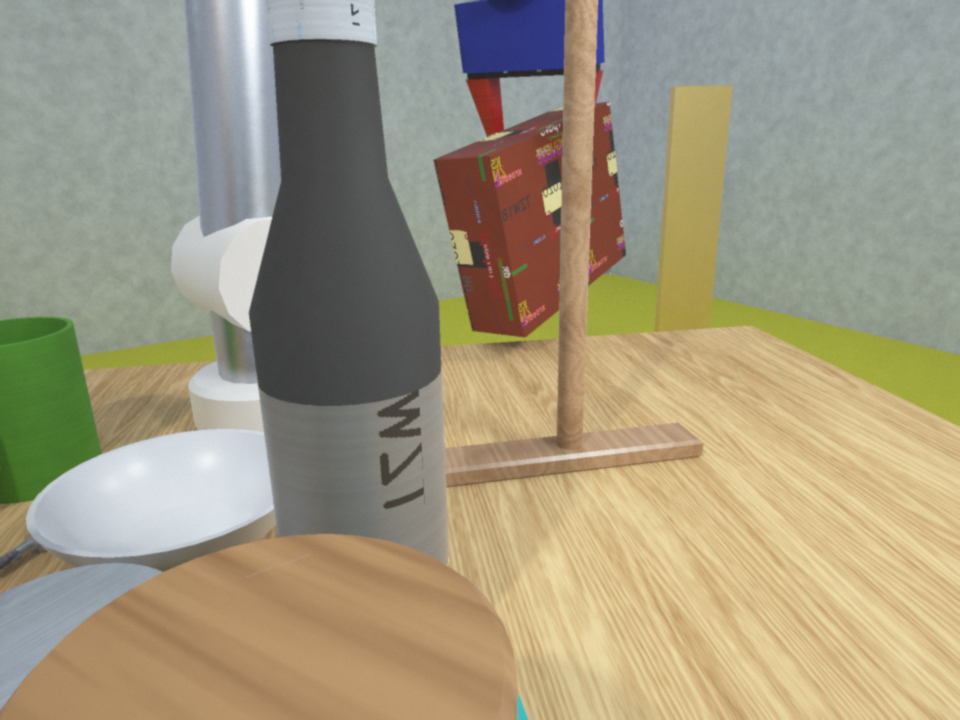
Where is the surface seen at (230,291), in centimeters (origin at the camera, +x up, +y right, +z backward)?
(4.1, -15.0, -40.2)

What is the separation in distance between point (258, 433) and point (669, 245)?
2070 millimetres

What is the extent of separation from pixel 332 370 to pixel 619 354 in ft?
1.45

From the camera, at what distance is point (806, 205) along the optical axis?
351.4 centimetres

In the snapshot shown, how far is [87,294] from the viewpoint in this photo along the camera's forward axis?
3189 millimetres

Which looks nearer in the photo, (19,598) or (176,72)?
(19,598)

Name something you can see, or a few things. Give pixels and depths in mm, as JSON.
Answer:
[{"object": "bowl", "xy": [158, 501], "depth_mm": 356}, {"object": "bottle", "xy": [344, 302], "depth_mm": 188}]

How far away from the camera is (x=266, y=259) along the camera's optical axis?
19.8 cm

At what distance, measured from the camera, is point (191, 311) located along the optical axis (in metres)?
3.45

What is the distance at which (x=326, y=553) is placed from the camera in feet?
0.43

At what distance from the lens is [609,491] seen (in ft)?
1.22

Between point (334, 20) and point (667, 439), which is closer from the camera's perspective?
point (334, 20)

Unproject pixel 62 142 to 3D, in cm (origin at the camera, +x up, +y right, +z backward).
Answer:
(97.0, -186.1, -298.2)

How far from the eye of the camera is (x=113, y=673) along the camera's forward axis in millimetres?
103

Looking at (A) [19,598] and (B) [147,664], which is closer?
(B) [147,664]

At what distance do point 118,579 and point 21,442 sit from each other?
166 mm

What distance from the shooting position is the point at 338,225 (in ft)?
0.62

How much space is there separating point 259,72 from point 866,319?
360.7 cm
